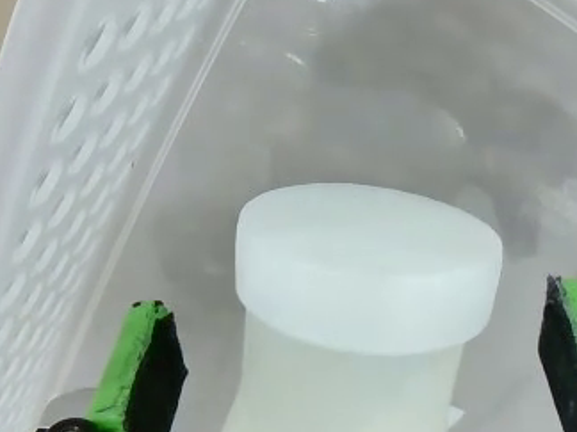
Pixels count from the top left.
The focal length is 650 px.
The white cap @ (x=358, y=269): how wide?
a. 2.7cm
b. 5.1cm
b

